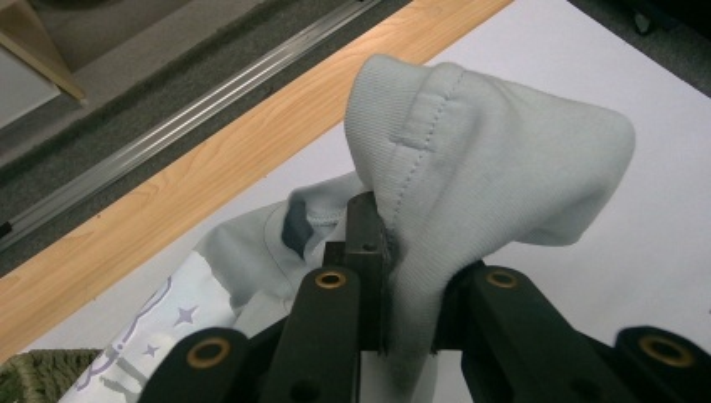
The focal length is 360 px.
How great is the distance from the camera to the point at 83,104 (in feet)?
3.91

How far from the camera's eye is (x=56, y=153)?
1150mm

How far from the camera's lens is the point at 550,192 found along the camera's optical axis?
0.262 ft

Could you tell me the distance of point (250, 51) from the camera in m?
1.25

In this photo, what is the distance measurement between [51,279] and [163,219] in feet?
0.41

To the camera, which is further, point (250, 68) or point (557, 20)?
point (250, 68)

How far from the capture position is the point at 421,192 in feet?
0.29

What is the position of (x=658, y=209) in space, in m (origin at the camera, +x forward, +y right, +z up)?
(0.323, 0.274, -0.007)

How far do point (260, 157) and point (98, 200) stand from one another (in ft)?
3.14

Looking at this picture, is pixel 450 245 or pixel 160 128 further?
pixel 160 128

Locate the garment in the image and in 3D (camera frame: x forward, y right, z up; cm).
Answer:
[478,177], at (8.1, 2.8, 0.5)

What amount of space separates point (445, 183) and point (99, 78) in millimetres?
1506

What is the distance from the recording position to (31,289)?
364mm

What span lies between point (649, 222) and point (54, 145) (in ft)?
4.93

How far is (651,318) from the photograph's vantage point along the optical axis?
0.959 feet

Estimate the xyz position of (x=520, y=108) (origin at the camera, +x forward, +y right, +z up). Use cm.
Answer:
(8.6, 4.0, 2.2)

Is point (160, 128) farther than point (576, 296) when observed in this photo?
Yes

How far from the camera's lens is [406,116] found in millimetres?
89
